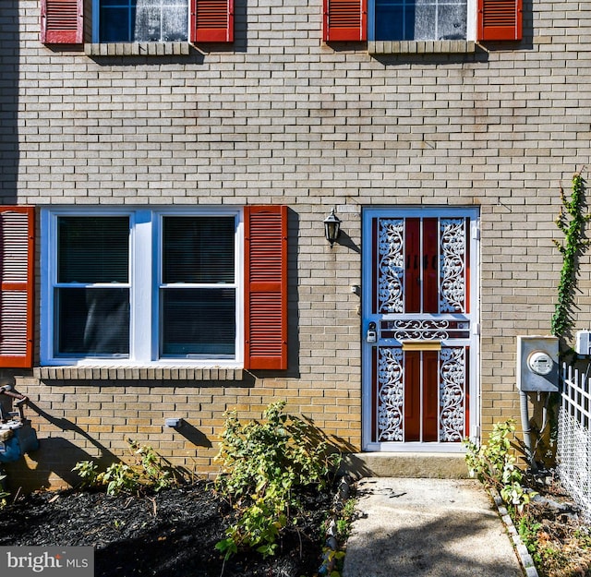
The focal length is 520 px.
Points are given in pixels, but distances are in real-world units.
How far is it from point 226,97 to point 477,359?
3.52 m

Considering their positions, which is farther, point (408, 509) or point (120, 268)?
point (120, 268)

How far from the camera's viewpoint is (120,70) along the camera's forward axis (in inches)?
201

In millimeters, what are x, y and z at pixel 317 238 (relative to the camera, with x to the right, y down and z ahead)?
(210, -482, 5047)

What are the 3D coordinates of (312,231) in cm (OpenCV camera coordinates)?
(17, -55, 505)

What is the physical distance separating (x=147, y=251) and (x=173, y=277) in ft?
1.17

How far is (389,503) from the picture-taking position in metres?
4.48

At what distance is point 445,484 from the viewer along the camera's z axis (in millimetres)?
4863

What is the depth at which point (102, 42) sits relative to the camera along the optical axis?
5.29m

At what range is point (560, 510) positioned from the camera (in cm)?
429

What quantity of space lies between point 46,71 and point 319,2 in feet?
9.04

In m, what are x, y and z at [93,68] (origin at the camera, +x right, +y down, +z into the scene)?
(-1.98, -2.16, 5.13)

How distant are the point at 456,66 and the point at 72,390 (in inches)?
192

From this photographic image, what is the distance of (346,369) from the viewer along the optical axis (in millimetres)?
5031

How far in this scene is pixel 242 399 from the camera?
16.7ft

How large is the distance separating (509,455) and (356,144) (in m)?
3.17

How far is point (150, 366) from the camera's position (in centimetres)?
515

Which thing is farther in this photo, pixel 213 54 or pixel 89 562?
pixel 213 54

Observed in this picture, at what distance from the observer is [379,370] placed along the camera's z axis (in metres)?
5.14

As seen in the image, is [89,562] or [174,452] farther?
[174,452]

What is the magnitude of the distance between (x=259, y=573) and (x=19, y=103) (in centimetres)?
479
